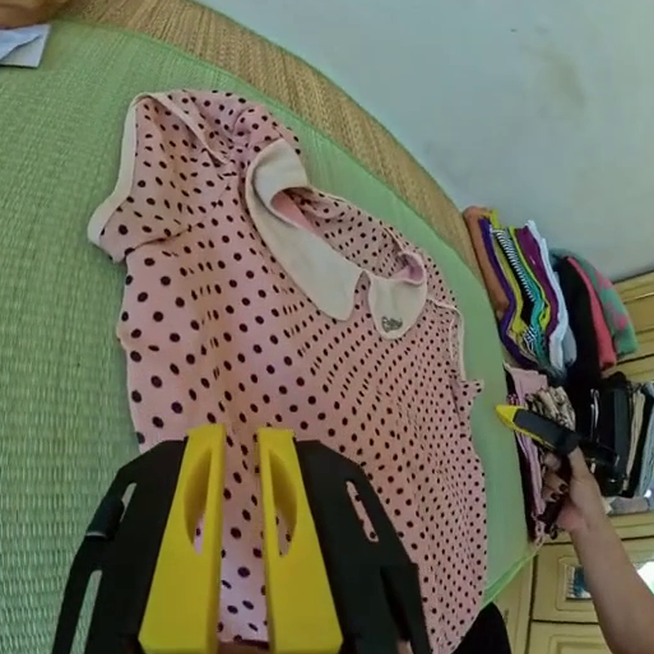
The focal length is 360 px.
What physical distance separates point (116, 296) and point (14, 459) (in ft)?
0.445

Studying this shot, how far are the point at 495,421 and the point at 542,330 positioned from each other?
0.396 metres

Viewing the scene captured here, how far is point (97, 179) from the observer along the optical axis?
0.861 ft

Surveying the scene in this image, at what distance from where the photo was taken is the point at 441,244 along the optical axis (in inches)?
34.83

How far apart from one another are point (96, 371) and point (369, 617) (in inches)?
8.80

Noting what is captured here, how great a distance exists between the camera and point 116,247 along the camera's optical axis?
9.04 inches

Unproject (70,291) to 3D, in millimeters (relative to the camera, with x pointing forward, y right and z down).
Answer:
(213, -172, -36)

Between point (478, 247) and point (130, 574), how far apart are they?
1.304 meters

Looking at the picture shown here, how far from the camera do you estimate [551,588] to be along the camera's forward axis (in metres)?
1.384

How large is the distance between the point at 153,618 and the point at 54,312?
224 millimetres

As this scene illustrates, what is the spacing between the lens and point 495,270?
1.144 m

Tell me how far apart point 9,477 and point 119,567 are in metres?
0.163

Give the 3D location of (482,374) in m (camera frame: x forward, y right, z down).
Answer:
(0.806, 0.358, 0.088)

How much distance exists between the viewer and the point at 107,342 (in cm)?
21.9

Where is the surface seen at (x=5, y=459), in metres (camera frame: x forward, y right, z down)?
(0.141, -0.182, 0.063)

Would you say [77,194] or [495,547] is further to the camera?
[495,547]

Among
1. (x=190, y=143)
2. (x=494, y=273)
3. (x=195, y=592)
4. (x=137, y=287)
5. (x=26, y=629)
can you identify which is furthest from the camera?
(x=494, y=273)

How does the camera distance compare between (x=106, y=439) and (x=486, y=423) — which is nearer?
(x=106, y=439)

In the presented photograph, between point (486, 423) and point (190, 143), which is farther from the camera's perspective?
point (486, 423)

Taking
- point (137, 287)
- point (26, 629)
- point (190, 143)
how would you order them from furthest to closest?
point (190, 143) > point (137, 287) > point (26, 629)

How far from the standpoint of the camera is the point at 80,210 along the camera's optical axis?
0.241 m

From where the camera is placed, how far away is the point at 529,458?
887mm

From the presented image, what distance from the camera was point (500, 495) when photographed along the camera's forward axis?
70.8 cm
